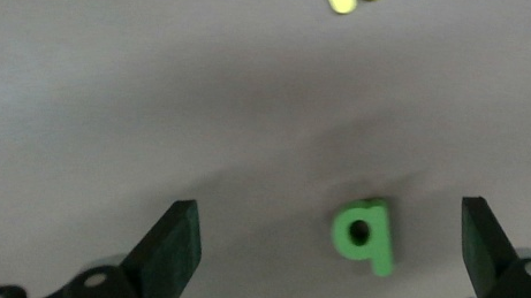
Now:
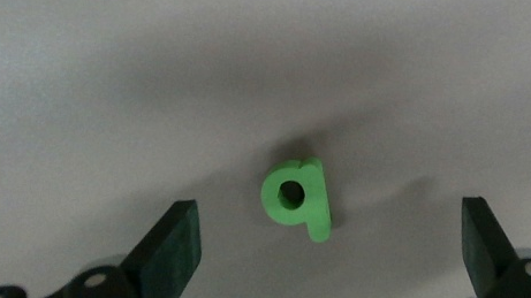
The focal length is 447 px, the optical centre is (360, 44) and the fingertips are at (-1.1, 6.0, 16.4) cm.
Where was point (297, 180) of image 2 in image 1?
[365, 219]
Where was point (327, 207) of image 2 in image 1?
[390, 244]
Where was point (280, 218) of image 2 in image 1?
[347, 253]
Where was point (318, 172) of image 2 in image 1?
[384, 212]
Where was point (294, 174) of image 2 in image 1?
[362, 213]
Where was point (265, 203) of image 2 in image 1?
[334, 239]
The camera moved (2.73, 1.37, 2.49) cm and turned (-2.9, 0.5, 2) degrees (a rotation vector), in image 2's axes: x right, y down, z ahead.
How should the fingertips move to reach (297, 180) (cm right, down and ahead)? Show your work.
Same point in image 1: (365, 219)
Lens distortion: small
Corrected for the turn = (365, 219) rotated by (2.9, -0.5, -2) degrees = (367, 193)
Parallax in x = 367 - 297 = 70 px
Pixels from centre = 367 - 360 = 7 px
Depth = (focal length · move right - pixels from centre · move ahead) / parallax = (447 · 2.73 - 7 · 2.49) / 70 = (1220.31 - 17.43) / 70 = 1202.88 / 70 = 17.2 cm
Right of the camera = (x - centre x) · depth / focal length = (297 - 360) · 17.2 / 447 = -2.4 cm
Down from the camera = (y - centre y) · depth / focal length = (180 - 44) · 17.2 / 447 = 5.2 cm
From the fingertips = (right, down, depth) - fingertips = (-2.4, 5.2, 17.2) - (-1.1, 6.0, 16.4) = (-1.3, -0.8, 0.8) cm
Would the fingertips close on that exact spot? maybe
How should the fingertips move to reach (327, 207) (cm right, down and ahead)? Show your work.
Same point in image 1: (390, 244)
Lens distortion: small
Corrected for the turn = (390, 244) rotated by (2.9, -0.5, -2) degrees = (392, 216)
Parallax in x = 392 - 327 = 65 px
Pixels from centre = 392 - 360 = 32 px
Depth = (focal length · move right - pixels from centre · move ahead) / parallax = (447 · 2.73 - 32 · 2.49) / 65 = (1220.31 - 79.68) / 65 = 1140.63 / 65 = 17.5 cm
Right of the camera = (x - centre x) · depth / focal length = (327 - 360) · 17.5 / 447 = -1.3 cm
Down from the camera = (y - centre y) · depth / focal length = (207 - 44) · 17.5 / 447 = 6.4 cm
From the fingertips = (right, down, depth) - fingertips = (-1.3, 6.4, 17.5) - (-1.1, 6.0, 16.4) = (-0.2, 0.4, 1.1) cm
Would the fingertips close on that exact spot? maybe
